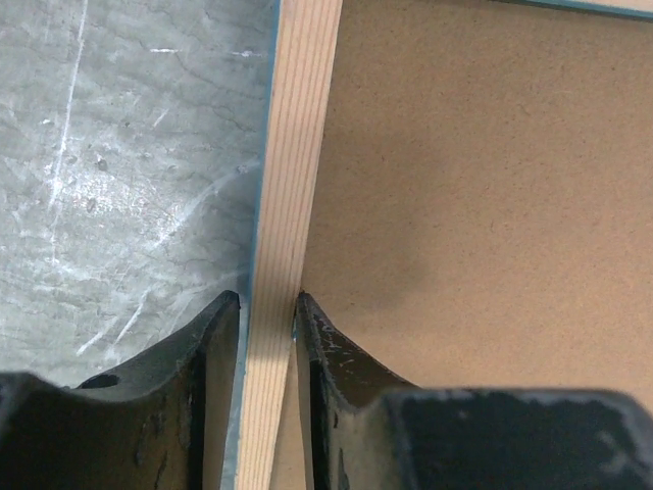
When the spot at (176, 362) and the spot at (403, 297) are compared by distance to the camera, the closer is the spot at (176, 362).
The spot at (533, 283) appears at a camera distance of 161 millimetres.
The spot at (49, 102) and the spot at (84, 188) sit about 27 millimetres from each other.
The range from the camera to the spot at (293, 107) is 119 millimetres.
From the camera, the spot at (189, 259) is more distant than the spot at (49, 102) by 29 millimetres.
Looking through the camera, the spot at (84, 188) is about 131 millimetres away.
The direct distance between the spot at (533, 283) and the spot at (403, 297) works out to 46 millimetres.
